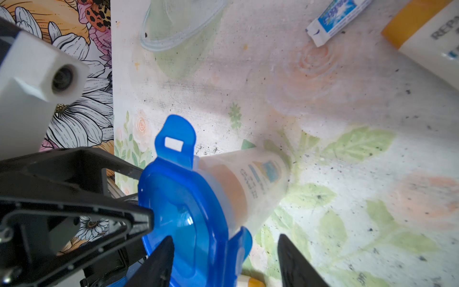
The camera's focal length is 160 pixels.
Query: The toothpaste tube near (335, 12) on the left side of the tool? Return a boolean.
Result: False
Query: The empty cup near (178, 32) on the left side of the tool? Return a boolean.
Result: True
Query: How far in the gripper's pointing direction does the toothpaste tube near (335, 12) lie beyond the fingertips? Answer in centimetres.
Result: 12.3
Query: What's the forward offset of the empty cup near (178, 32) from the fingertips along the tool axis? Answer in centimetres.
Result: 27.8
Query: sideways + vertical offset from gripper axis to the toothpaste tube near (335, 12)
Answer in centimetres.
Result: 10.0 right; 12.7 up
